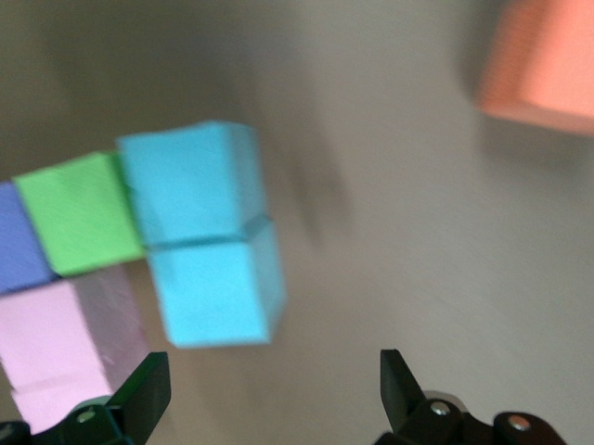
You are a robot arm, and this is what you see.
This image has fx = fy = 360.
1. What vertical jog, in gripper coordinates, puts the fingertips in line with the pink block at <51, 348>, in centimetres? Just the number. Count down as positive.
2.4
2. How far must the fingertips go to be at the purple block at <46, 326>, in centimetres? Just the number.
15.5
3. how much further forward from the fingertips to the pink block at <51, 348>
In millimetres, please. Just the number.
57
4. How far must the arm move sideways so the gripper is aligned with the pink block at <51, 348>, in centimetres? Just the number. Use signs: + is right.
-14.3
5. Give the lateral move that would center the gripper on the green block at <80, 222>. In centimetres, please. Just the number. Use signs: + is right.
-11.3
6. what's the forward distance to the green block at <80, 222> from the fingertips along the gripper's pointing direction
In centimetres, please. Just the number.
4.7
